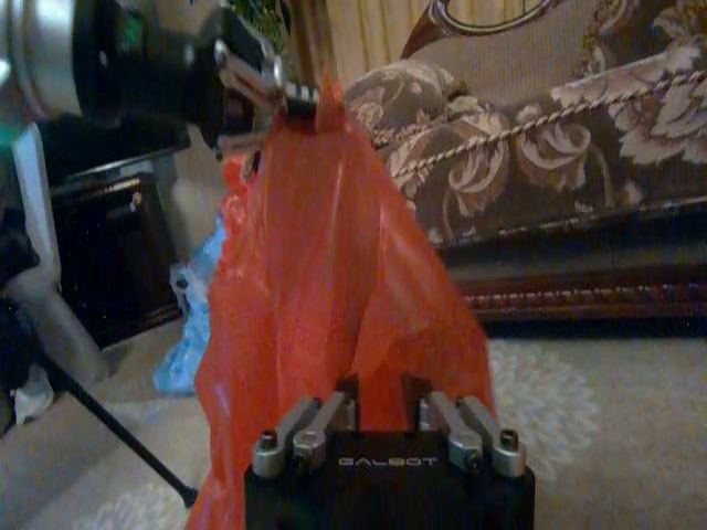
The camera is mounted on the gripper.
Relative to the camera, the spot at pixel column 367, row 59 is deeper than the spot at pixel column 154, row 318 by 0.43 metres.
Relative to the camera, the spot at pixel column 30, row 215 is deeper than the spot at pixel column 616, row 410 by 0.78 metres.
Relative to the camera, the spot at pixel column 63, row 187 is deeper than the spot at pixel column 37, row 263 by 0.30 metres.
The estimated depth of the spot at pixel column 176, row 175 from the camera is 2.35 metres.
Going straight from the spot at pixel column 30, row 215 to the spot at pixel column 154, row 318 covers 0.72 metres.
